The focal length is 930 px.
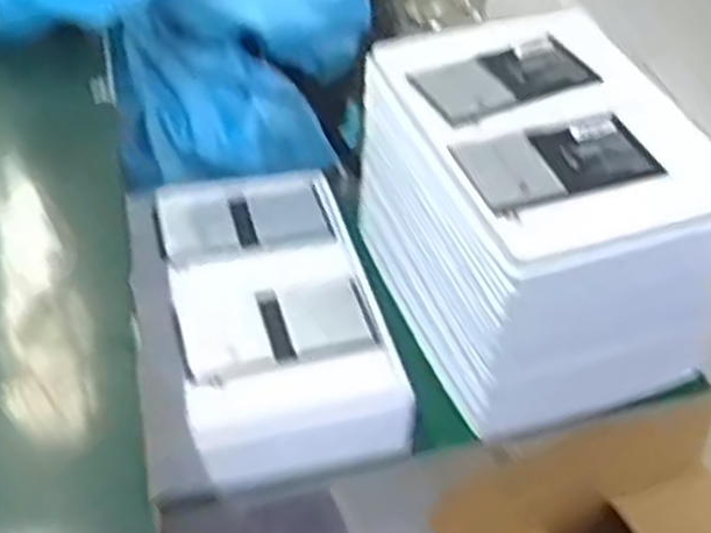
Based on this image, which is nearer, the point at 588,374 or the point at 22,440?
the point at 22,440

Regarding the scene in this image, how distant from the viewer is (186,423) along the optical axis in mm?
788

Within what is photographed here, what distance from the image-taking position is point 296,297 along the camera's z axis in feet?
2.91

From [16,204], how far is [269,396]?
0.26 meters

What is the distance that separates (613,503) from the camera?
0.99 m

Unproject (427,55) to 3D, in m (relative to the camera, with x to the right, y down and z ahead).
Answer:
(0.072, -0.211, 0.928)

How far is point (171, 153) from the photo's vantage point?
1090 mm

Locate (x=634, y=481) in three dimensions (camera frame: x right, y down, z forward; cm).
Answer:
(29.7, 22.8, 98.0)

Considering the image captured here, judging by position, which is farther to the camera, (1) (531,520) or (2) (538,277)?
(1) (531,520)

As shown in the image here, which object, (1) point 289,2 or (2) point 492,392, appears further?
(1) point 289,2

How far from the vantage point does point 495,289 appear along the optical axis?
76.7 cm

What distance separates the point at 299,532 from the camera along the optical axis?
45.62 inches

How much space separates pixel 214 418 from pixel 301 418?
0.07 metres

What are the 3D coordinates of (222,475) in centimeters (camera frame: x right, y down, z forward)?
(-11.3, 17.9, 80.3)

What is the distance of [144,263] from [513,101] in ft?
1.27

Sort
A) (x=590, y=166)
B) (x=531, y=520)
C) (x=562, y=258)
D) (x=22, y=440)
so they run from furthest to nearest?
1. (x=531, y=520)
2. (x=590, y=166)
3. (x=562, y=258)
4. (x=22, y=440)

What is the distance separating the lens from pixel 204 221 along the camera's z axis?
96.4 cm

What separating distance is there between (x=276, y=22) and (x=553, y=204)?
0.41 m

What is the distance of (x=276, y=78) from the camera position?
1104 millimetres

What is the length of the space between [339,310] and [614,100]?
332 millimetres

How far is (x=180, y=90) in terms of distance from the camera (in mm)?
1076

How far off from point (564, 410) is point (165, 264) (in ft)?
1.35

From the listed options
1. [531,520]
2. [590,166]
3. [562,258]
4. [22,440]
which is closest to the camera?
[22,440]
